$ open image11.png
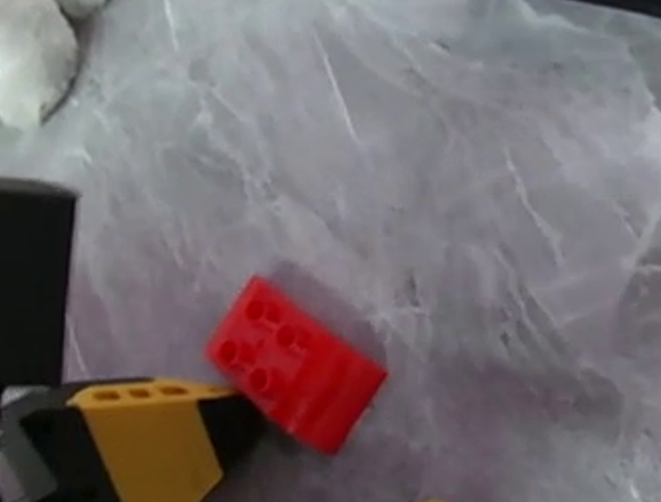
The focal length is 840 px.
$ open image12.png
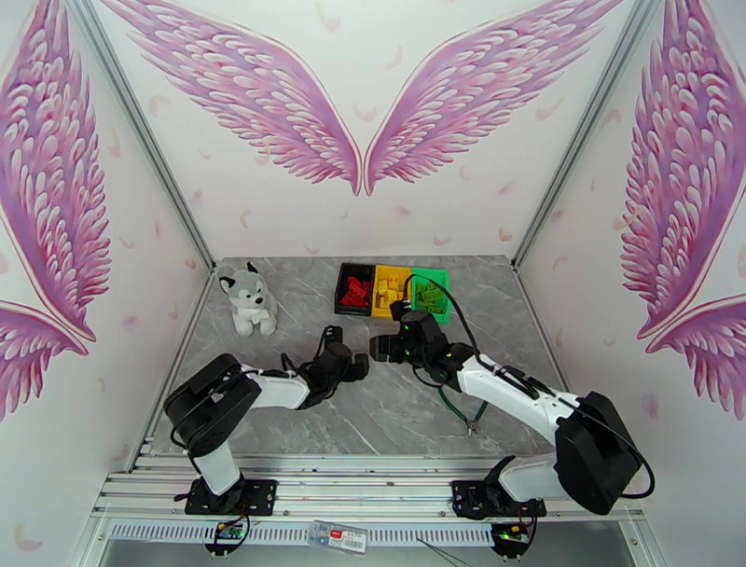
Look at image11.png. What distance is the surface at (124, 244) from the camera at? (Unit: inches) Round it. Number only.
14
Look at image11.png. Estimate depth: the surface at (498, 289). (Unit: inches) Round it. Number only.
10
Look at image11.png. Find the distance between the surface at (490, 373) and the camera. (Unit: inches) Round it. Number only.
10
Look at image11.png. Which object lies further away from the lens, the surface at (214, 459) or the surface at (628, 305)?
surface at (214, 459)
